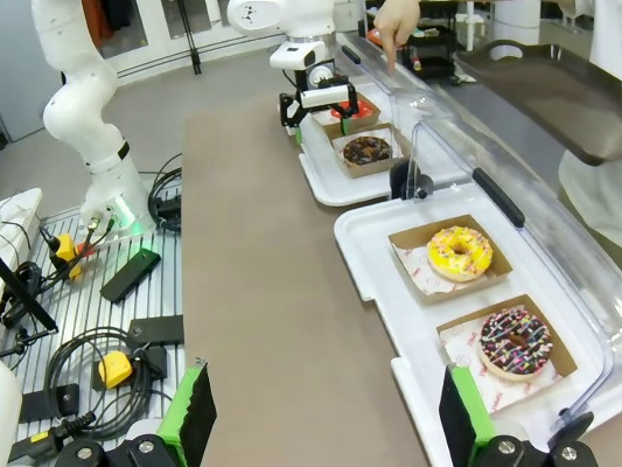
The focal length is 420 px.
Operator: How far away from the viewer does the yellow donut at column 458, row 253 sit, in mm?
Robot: 598
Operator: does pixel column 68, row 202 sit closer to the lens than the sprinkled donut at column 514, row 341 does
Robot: no
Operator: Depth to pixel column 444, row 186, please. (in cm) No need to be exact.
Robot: 73
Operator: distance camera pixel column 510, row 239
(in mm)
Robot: 626
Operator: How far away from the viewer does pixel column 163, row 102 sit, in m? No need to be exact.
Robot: 3.50
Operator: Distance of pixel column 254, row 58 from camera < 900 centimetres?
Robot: yes
